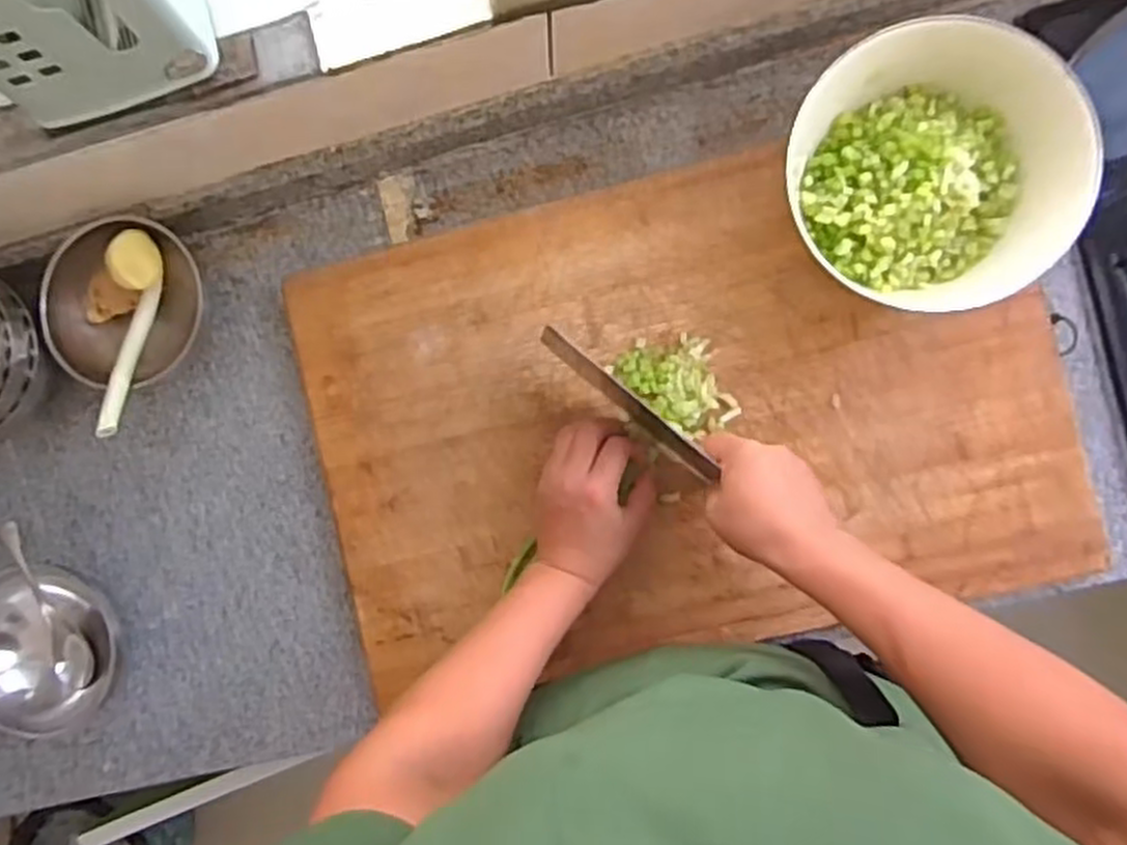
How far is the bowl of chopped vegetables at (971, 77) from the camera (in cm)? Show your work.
Endpoints: (783, 170), (1102, 168)
Actual span ≈ 23.7 cm
Apparent span = sqrt((1102 - 783)^2 + (170 - 168)^2) = 319 px
Focal length ≈ 800 px
Distance from the camera = focal length * actual span / apparent span = 800 * 23.7 / 319 = 59.4 cm
